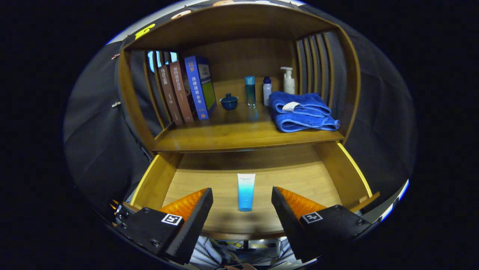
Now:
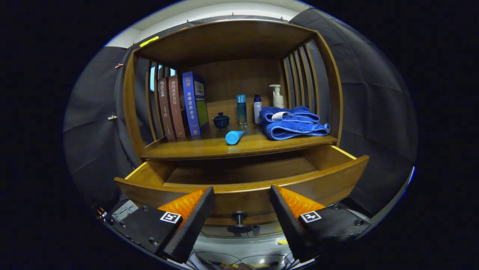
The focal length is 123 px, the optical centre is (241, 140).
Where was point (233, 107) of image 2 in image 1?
[241, 87]
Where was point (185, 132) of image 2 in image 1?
[193, 116]
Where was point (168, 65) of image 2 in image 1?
[167, 50]
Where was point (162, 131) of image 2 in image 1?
[169, 117]
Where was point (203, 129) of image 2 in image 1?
[210, 112]
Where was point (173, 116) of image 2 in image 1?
[178, 101]
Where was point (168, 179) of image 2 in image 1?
[180, 165]
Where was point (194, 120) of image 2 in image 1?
[201, 104]
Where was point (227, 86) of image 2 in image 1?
[234, 66]
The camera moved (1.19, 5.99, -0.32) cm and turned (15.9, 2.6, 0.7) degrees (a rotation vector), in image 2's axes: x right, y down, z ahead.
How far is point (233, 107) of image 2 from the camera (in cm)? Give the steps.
In image 1: (241, 87)
Lens distortion: too large to triangulate
Estimated depth ≈ 58.0 cm
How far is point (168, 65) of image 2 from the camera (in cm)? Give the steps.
In image 1: (167, 50)
Lens distortion: too large to triangulate
Estimated depth ≈ 37.3 cm
